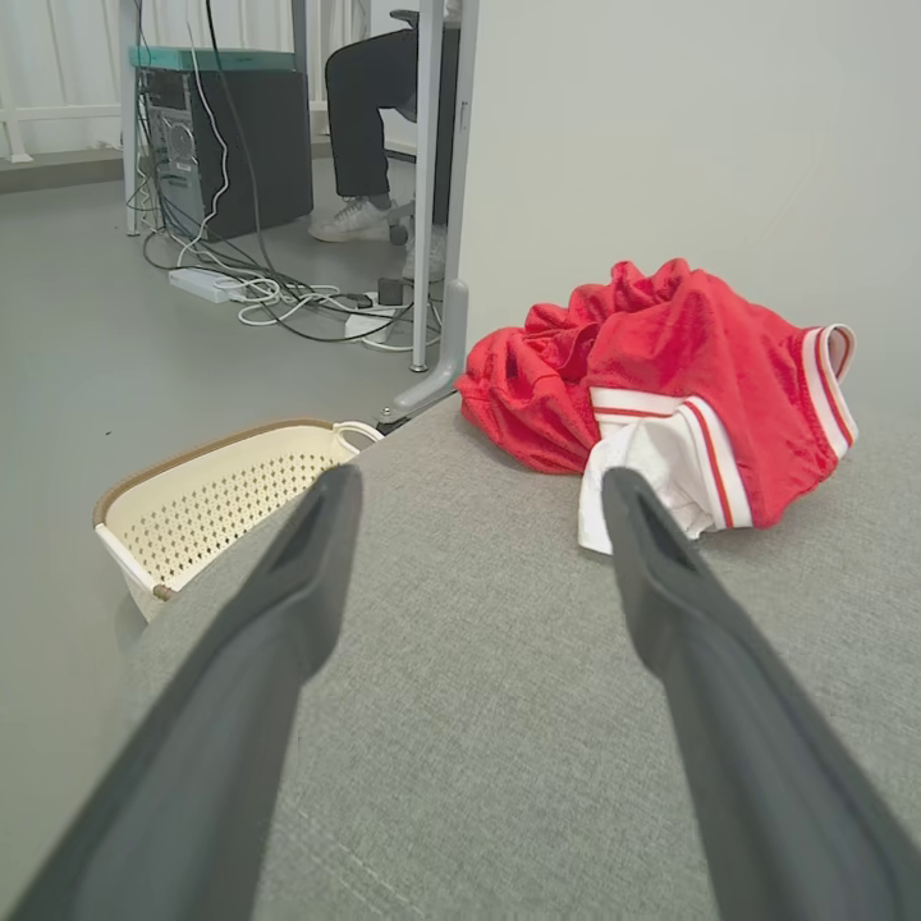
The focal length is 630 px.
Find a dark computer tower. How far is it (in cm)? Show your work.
Position in the image: (192, 161)
Endpoints: (150, 146), (309, 135)
Span in the image = √((309 - 150)² + (146 - 135)²) = 159 px
Actual span ≈ 47.5 cm
Distance from the camera = focal length × actual span / span in the image = 630 × 47.5 / 159 = 188.2 cm
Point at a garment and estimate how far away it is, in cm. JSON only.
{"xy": [659, 379], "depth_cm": 33.4}
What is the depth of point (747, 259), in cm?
79.2
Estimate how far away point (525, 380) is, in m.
0.37
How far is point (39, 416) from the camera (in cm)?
113.0
